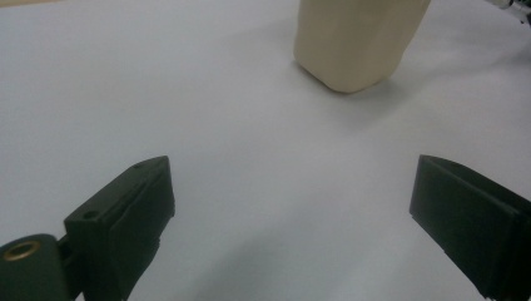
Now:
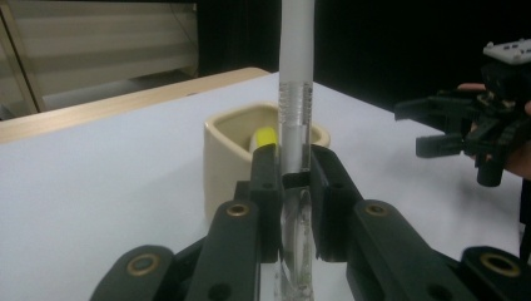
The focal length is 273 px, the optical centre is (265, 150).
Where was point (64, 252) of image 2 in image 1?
[171, 71]
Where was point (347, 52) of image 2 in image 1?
out of view
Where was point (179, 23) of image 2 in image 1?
out of view
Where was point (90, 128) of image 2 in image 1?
out of view
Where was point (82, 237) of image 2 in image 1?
[184, 63]
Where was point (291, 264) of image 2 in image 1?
moved
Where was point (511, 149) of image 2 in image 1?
out of view
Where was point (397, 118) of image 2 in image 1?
out of view
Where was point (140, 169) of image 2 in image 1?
[228, 24]
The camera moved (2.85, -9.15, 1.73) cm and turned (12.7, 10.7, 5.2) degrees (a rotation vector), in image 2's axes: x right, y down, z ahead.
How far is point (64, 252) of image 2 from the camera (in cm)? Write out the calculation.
Same point in image 1: (171, 71)
Lens distortion: small
Without the rotation = (171, 71) rotated by (-12.7, -10.7, -5.2) degrees = (109, 141)
Parallax in y = 141 − 252 = -111 px
Pixels from centre = 141 − 150 = -9 px
Depth = (focal length × move down − pixels from centre × move ahead) / parallax = (273 × (-9.15) − (-9) × 1.73) / (-111) = (-2497.95 − (-15.57)) / (-111) = -2482.38 / (-111) = 22.4 cm
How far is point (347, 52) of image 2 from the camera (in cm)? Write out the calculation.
Same point in image 1: out of view, so can't triangulate
Depth ≈ 86.7 cm
